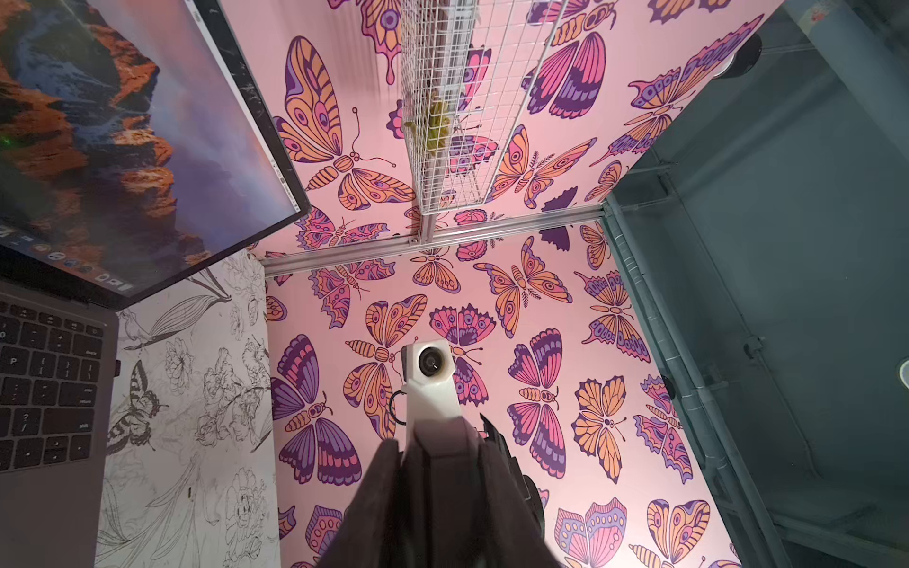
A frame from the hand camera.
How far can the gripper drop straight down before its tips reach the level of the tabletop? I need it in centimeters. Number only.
27.1
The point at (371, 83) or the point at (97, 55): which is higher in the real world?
point at (371, 83)
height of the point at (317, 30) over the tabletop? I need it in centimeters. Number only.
23.7
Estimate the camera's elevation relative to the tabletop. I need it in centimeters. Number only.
26.3
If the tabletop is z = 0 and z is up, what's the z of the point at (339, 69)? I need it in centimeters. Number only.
25.1
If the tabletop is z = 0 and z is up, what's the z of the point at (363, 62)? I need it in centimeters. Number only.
28.4
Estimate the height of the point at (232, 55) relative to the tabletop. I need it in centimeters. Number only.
19.4
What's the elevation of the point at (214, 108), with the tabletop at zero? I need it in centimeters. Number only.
17.0
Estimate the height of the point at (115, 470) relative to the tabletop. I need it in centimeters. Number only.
0.0
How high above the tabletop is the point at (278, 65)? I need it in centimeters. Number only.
18.2
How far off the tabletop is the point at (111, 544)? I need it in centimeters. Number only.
0.0
